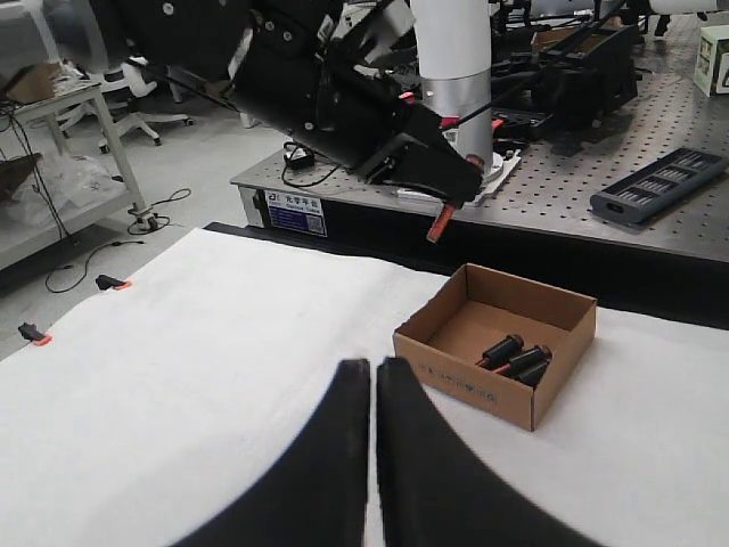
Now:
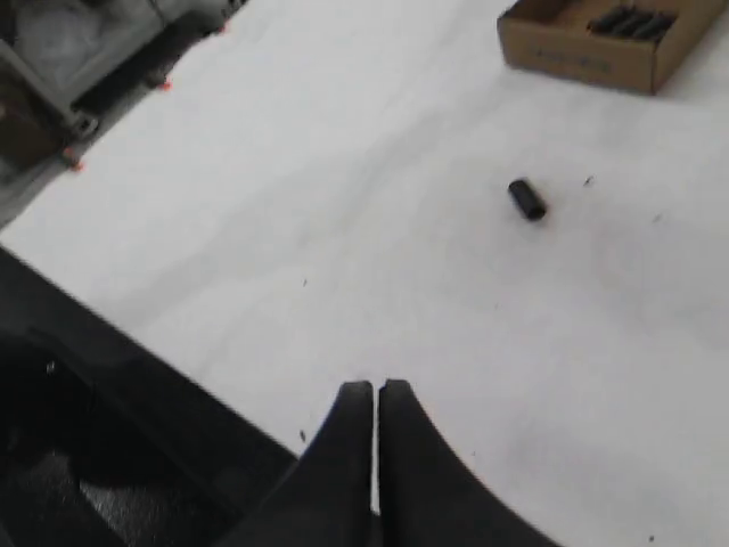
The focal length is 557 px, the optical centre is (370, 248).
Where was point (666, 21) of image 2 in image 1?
[544, 362]
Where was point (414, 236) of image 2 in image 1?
out of view
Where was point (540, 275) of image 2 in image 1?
out of view
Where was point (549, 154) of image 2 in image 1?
hidden
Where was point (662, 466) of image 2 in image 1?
out of view
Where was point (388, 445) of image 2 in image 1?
on the gripper
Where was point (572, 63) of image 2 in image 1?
[460, 385]
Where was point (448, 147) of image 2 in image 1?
hidden
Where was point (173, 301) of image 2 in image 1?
out of view
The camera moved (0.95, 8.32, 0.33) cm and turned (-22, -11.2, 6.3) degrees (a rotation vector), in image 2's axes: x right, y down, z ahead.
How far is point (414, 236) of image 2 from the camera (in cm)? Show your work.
Same point in image 1: out of view, so can't triangulate
Depth by eye: about 48.3 cm
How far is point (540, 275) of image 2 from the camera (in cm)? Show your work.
Same point in image 1: out of view, so can't triangulate
Depth by eye: about 41.7 cm
